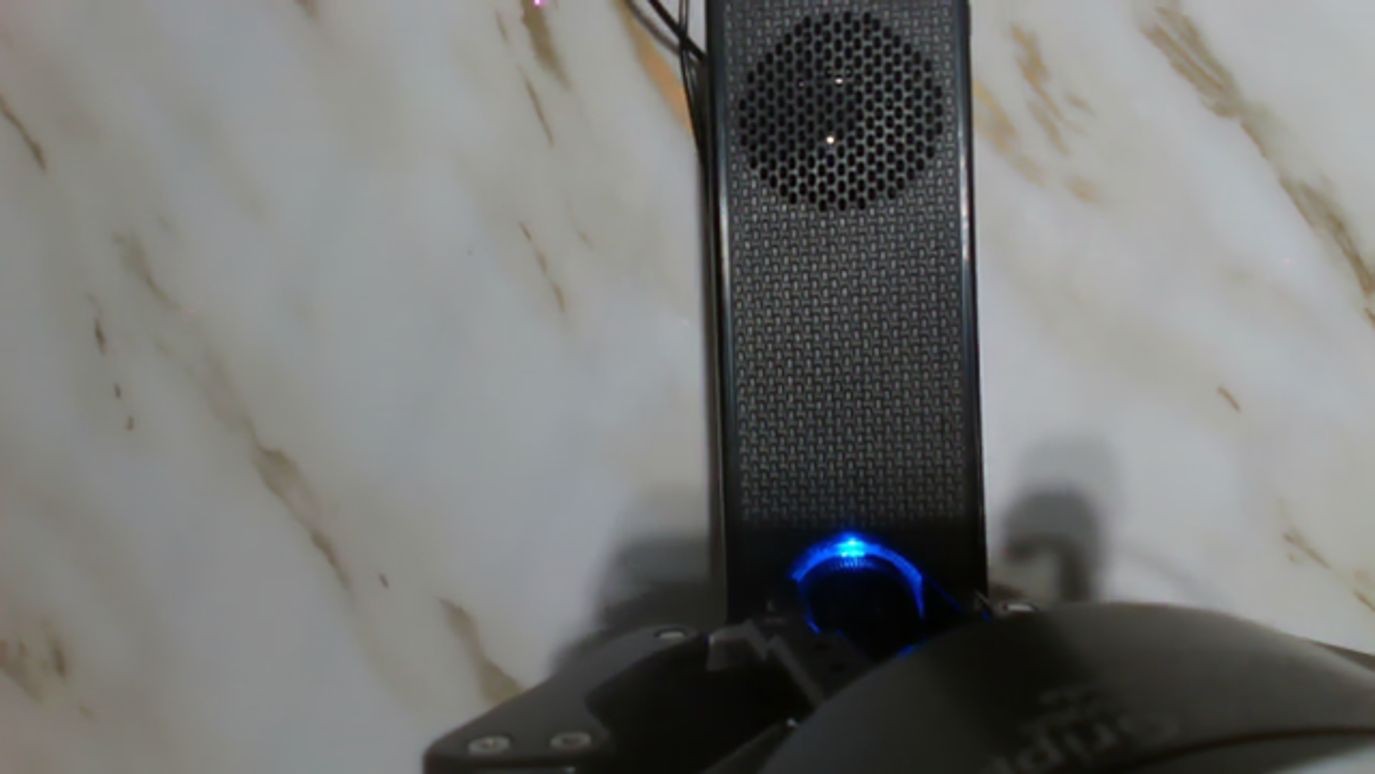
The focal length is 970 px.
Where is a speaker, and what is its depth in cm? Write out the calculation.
Position in the image: (843, 334)
Opposite edges: (710, 311), (974, 302)
Apparent size = sqrt((974 - 710)**2 + (311 - 302)**2) = 264 px
Physical size ~ 6.0 cm
Depth = focal length * physical size / apparent size = 970 * 6.0 / 264 = 22.0 cm
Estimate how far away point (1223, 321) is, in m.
0.271
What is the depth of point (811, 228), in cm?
22.3
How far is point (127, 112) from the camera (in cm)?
29.0
